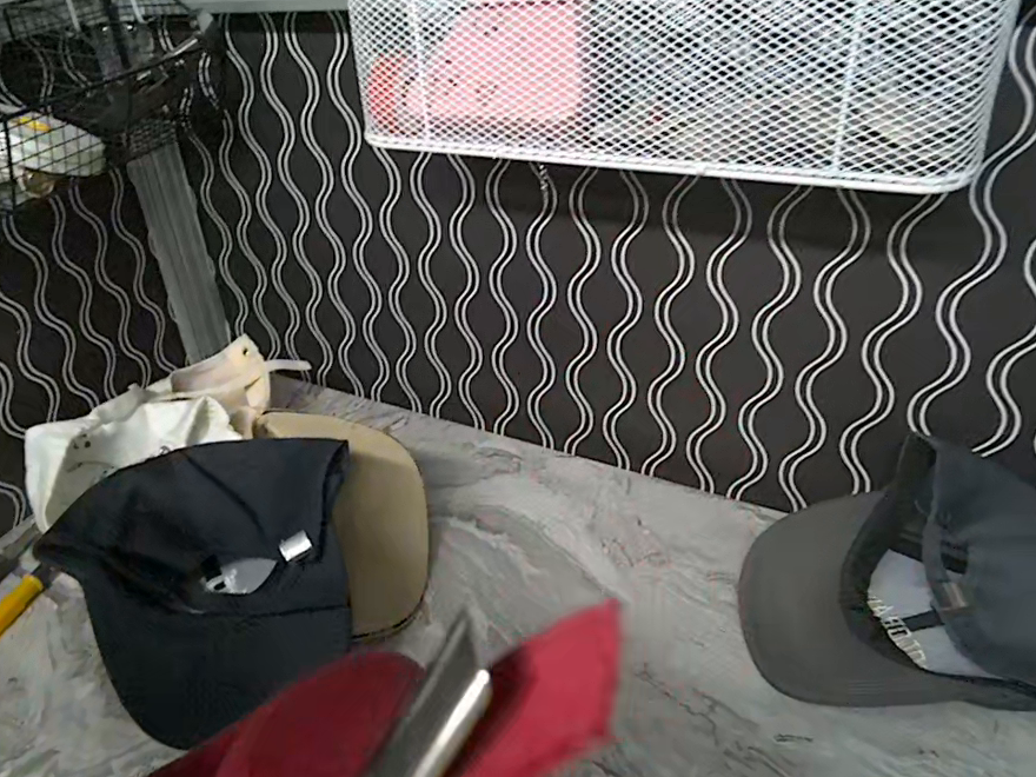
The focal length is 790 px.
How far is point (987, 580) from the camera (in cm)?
56.0
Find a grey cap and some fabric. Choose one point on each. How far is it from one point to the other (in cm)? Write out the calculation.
Grey cap: at (1021, 602), depth ≈ 53.5 cm
Fabric: at (228, 503), depth ≈ 59.8 cm
Gap in the image plane ≈ 55.8 cm
Depth gap = 59.8 − 53.5 = 6.3 cm
Straight-line distance = √(gap in the image plane² + depth gap²) = √(55.8² + 6.3²) = 56.2 cm
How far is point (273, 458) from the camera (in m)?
0.597
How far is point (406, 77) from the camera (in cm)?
55.8
